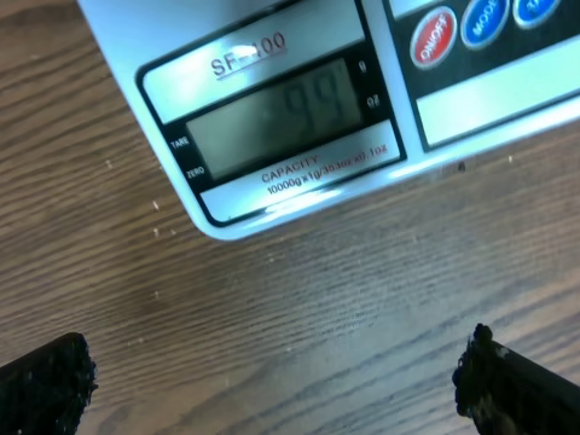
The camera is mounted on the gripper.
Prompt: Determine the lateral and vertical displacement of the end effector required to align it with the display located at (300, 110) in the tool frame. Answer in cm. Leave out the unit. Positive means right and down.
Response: 0.6, -4.9

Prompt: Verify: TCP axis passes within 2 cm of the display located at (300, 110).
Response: No.

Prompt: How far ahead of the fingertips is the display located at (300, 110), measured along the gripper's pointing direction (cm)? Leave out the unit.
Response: 5.0

